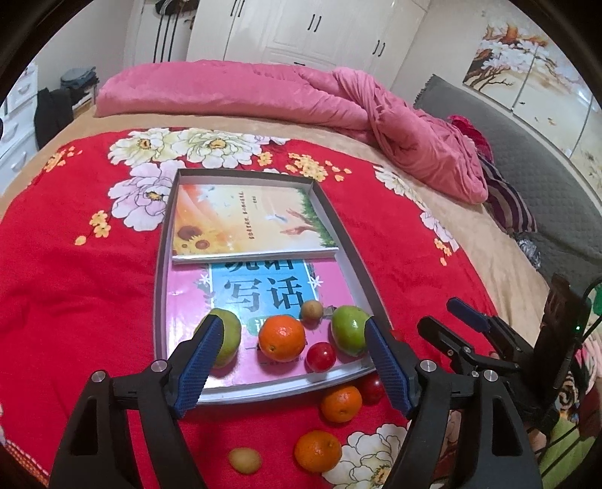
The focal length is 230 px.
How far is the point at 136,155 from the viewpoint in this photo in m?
0.309

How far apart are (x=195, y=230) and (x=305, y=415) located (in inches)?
9.11

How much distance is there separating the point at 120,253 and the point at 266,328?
0.183m

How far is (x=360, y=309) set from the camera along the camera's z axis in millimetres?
225

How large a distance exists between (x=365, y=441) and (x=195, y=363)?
0.655 ft

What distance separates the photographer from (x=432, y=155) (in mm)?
563

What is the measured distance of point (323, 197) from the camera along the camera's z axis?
356mm

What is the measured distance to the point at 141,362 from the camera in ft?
0.517

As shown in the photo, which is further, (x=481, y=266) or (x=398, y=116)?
(x=398, y=116)

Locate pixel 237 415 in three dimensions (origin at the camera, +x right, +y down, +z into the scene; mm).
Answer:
(-50, 134, 160)

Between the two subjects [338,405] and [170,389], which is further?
[338,405]

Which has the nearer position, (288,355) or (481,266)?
(288,355)

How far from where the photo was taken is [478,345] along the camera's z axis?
27.3 centimetres

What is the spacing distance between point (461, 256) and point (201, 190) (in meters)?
0.501

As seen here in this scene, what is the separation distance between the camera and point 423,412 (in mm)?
52

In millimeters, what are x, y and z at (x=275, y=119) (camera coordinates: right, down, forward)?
(-64, -423, 622)

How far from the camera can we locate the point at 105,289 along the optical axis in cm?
18.4
